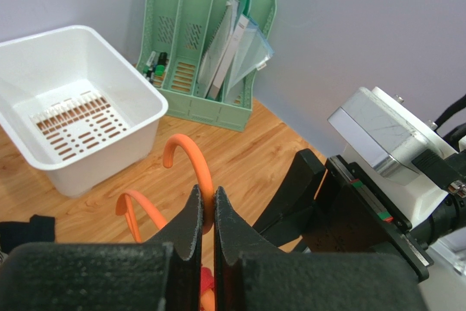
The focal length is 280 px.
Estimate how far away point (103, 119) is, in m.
0.708
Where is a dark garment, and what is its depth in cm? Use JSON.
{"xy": [18, 232], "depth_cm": 52.0}
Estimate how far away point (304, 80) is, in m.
0.789
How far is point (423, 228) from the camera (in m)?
0.181
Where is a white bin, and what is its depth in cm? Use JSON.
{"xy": [78, 108], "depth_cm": 71.0}
